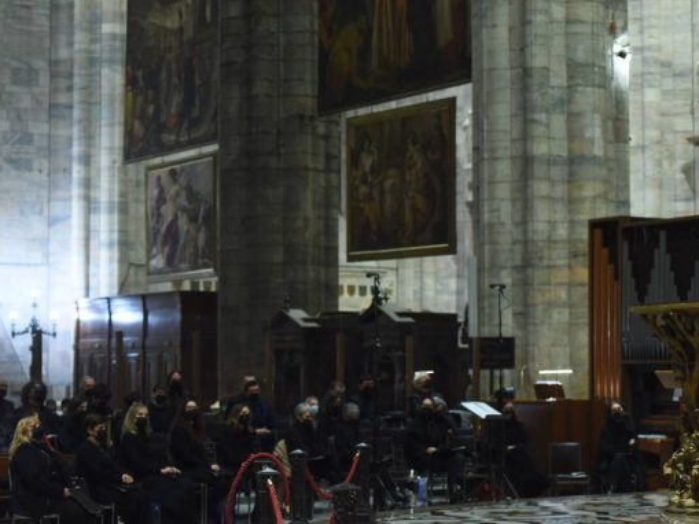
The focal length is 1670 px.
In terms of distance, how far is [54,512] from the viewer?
13265mm

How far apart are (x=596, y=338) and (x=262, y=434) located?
4.53 meters

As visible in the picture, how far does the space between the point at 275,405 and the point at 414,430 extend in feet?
27.5

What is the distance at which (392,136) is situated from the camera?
25807 mm

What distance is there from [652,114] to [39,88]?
1367cm

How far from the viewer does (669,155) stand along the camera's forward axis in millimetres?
28184

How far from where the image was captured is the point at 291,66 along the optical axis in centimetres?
2632

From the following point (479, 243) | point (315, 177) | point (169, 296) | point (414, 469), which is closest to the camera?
point (414, 469)

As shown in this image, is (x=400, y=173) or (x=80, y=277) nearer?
(x=400, y=173)

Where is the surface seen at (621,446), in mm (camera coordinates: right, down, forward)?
(2770, 1881, 16943)

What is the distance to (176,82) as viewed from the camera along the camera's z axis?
103ft

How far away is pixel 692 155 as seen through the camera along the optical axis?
27.7 meters

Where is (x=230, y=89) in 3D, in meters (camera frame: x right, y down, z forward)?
(-1.90, -2.74, 26.50)

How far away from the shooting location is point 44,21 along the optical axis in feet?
117

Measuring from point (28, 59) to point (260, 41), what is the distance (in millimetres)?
10347

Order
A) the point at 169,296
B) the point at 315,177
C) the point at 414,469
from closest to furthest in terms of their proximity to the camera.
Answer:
the point at 414,469, the point at 315,177, the point at 169,296

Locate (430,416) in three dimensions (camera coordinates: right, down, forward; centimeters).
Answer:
(82, 157, 1690)

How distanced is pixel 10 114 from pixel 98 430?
2196cm

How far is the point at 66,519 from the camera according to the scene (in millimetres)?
13374

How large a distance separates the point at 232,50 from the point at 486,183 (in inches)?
244

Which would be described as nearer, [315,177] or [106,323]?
[315,177]

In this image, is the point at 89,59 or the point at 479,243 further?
the point at 89,59

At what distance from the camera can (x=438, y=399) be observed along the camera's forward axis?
1721 centimetres
